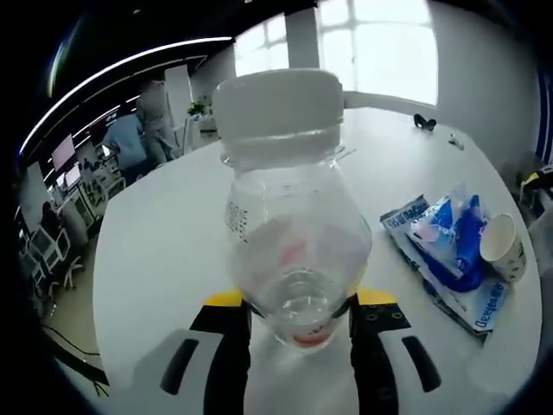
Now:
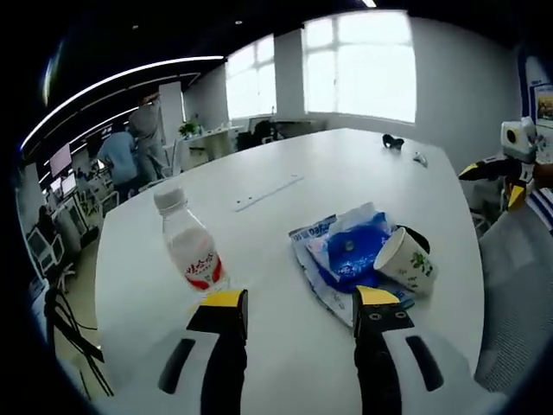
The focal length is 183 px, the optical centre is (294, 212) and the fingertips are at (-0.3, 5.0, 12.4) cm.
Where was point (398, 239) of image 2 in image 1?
[510, 228]
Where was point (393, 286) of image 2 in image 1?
[494, 279]
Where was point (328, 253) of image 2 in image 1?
[449, 245]
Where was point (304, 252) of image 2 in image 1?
[406, 241]
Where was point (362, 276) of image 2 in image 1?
[473, 270]
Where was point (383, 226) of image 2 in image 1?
[476, 212]
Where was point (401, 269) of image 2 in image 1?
[511, 259]
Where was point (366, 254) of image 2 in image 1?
[471, 243]
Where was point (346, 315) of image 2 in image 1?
[469, 318]
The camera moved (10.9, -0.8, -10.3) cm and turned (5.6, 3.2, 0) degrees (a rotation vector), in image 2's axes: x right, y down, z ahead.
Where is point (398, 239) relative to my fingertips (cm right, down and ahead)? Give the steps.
Match in image 1: (510, 228)
Lens distortion: too large to triangulate
Estimated depth ≈ 21.3 cm
Right of the camera ≈ 13.7 cm
Down from the camera ≈ 3.5 cm
From the fingertips = (right, down, depth) - fingertips = (13.7, 3.5, 21.3) - (-0.3, 5.0, 12.4) = (14.0, -1.5, 8.9) cm
Would the fingertips close on that exact spot? no
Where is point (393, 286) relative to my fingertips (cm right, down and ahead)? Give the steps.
Match in image 1: (494, 279)
Lens distortion: too large to triangulate
Estimated depth ≈ 22.4 cm
Right of the camera ≈ 14.4 cm
Down from the camera ≈ 10.8 cm
From the fingertips = (right, down, depth) - fingertips = (14.4, 10.8, 22.4) - (-0.3, 5.0, 12.4) = (14.7, 5.8, 10.0) cm
Would the fingertips close on that exact spot? no
